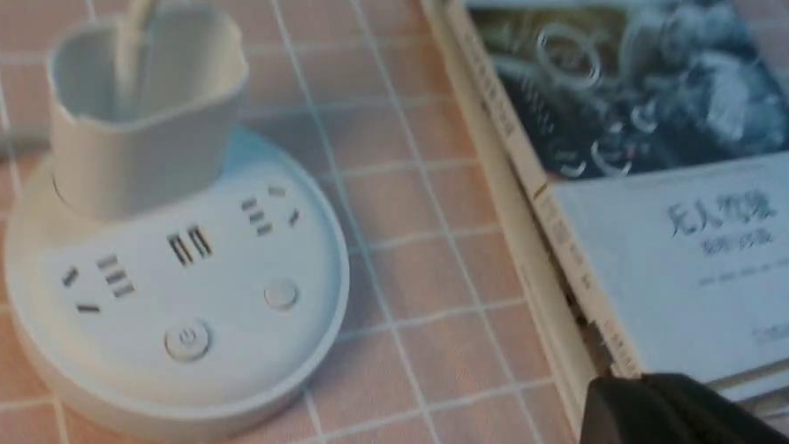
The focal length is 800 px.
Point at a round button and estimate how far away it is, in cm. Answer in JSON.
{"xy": [187, 338], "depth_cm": 29.4}
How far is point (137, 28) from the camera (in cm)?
27.5
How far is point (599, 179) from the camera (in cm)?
34.6
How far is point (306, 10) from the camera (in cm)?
44.0
